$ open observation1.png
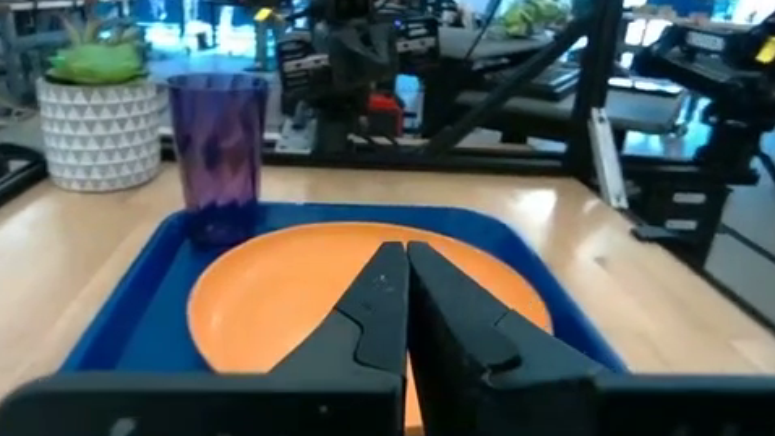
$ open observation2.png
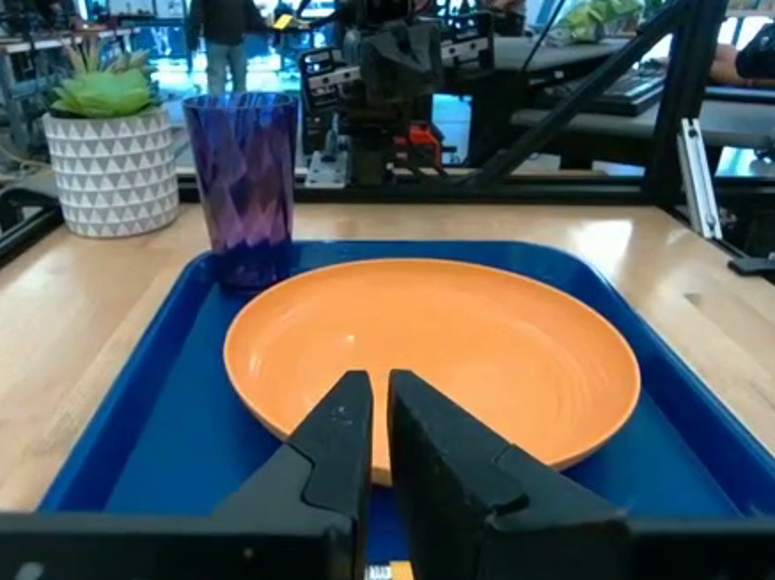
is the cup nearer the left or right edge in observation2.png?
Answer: left
